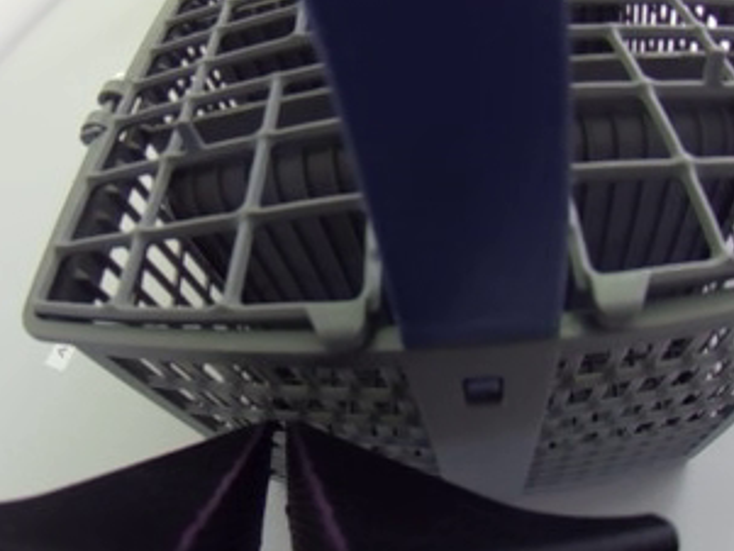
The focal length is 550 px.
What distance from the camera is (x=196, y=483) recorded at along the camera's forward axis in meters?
0.066

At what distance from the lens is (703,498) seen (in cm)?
14.3

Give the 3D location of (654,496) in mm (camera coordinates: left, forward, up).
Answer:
(-93, 148, -68)

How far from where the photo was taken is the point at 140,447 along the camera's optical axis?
19.6 cm

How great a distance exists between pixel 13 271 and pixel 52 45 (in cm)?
32.1

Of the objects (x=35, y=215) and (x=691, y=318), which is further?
(x=35, y=215)

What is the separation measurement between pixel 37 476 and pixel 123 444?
0.157ft

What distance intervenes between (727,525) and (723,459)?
0.022m

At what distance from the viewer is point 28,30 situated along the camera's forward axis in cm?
53.0

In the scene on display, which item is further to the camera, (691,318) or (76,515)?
(691,318)

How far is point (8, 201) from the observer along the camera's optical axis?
318 mm

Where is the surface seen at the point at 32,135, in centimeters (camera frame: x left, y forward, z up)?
(25.5, 36.2, 11.2)

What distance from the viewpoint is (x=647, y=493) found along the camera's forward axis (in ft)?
0.491

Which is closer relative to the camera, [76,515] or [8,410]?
[76,515]

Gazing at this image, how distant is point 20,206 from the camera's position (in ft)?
1.019

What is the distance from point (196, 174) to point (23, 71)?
0.500 metres

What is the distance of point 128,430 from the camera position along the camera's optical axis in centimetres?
20.2

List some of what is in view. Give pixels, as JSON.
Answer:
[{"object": "basket", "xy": [676, 208]}]
